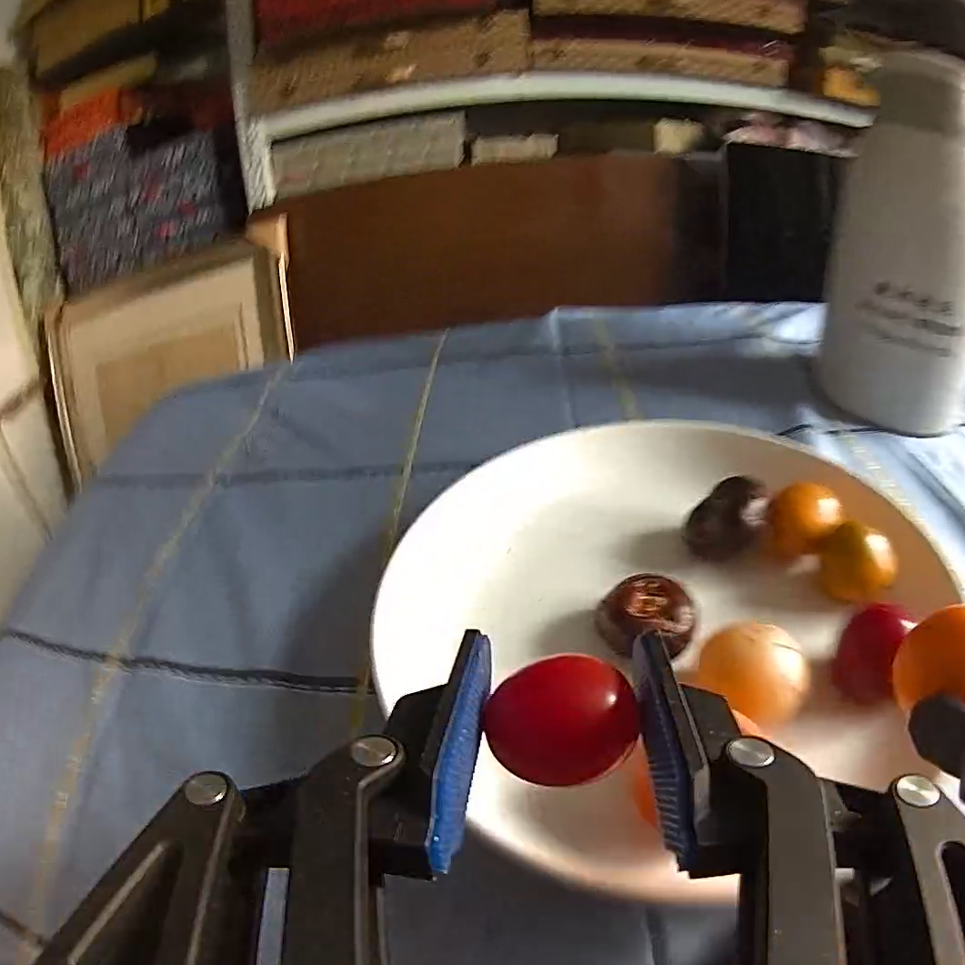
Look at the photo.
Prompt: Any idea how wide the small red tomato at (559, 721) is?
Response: approximately 0.030 m

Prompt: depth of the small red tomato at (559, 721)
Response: approximately 0.098 m

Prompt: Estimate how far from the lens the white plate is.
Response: approximately 0.275 m

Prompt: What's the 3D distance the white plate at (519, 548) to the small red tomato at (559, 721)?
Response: approximately 0.178 m

